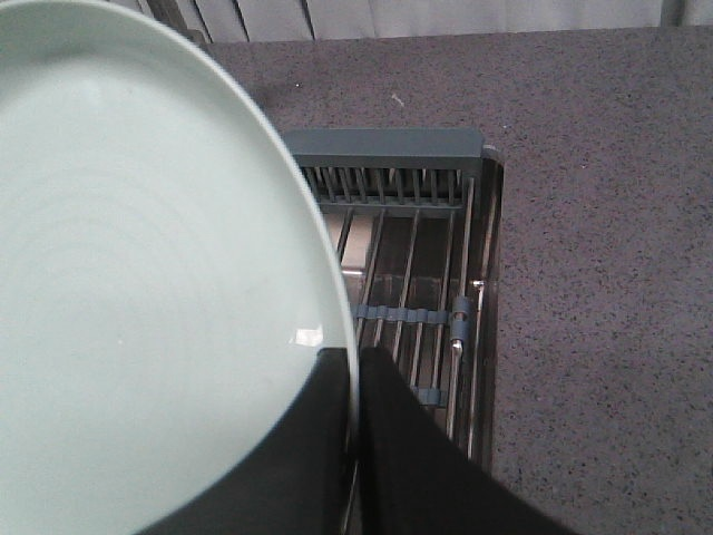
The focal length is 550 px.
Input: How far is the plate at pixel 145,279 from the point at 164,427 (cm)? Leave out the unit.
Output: 4.3
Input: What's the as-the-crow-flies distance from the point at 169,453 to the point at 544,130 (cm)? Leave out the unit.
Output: 42.5
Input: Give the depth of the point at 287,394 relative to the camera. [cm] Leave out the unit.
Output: 15.0
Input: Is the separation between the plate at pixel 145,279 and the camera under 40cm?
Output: Yes
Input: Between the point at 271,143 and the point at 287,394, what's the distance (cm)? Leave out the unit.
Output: 6.7
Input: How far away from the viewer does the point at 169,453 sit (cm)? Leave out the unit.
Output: 15.7
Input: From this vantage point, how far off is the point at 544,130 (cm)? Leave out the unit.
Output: 48.5
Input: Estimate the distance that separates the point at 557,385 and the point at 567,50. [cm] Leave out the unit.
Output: 35.7
